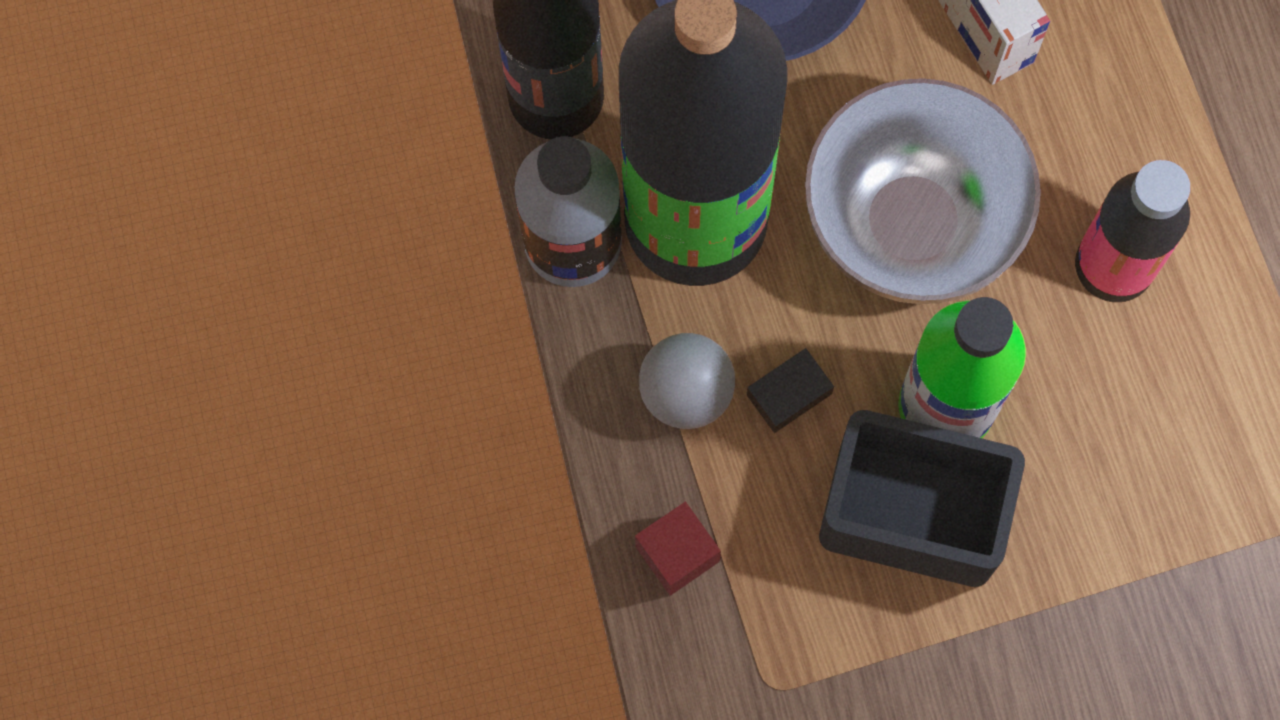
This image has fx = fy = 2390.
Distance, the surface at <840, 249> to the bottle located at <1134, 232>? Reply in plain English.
About 0.2 m apart.

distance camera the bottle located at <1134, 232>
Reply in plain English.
I'd estimate 1.3 m.

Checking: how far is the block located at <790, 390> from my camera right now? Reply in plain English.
Close to 1.4 m.

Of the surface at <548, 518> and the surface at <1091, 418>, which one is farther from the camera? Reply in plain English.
The surface at <548, 518>.

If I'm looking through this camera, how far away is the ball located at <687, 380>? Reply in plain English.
It's 1.4 m away.

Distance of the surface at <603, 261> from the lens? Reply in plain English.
The camera is 1.4 m from the surface at <603, 261>.

